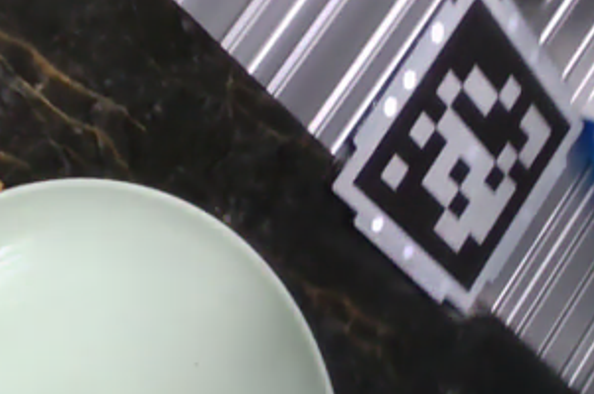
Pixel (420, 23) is 0.000 m above the table.
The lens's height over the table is 0.422 m.
